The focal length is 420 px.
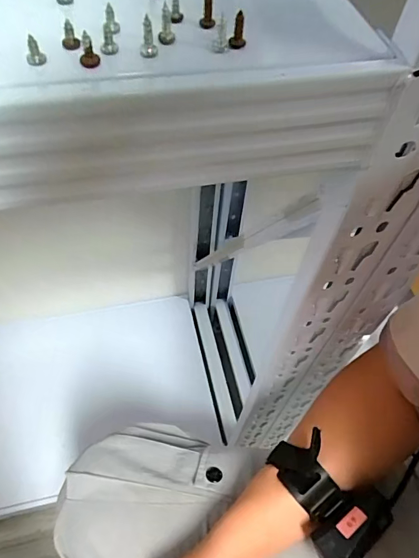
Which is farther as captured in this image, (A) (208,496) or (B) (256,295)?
(B) (256,295)

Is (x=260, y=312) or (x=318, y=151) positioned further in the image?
(x=260, y=312)

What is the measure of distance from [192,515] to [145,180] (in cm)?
33.8

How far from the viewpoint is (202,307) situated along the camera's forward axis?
3.481 feet

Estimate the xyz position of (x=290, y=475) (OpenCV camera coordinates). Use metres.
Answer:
(0.070, 0.170, 0.353)

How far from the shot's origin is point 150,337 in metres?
1.042

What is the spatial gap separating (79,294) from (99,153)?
87.7 centimetres

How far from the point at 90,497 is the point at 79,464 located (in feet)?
0.113

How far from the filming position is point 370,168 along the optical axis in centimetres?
21.3

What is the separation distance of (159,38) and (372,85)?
0.088 metres

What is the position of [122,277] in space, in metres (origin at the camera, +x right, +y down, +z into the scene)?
(-0.207, -0.004, 0.994)

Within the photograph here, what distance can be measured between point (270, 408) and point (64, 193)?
46.0cm

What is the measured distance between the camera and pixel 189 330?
3.417 feet

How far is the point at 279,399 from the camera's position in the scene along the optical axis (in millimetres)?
533

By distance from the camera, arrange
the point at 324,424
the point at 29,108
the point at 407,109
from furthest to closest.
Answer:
1. the point at 324,424
2. the point at 407,109
3. the point at 29,108

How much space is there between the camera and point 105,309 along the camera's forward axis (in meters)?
1.032

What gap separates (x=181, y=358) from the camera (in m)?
1.036

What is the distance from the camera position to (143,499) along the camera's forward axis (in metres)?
0.402

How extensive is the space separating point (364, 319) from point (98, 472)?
11.93 inches

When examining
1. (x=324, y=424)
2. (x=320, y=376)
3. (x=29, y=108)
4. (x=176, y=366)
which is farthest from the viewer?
(x=176, y=366)

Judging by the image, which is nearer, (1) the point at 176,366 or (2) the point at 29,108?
(2) the point at 29,108

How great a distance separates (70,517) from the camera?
0.418m

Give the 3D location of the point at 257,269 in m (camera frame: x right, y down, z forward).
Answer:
(0.121, -0.022, 1.054)
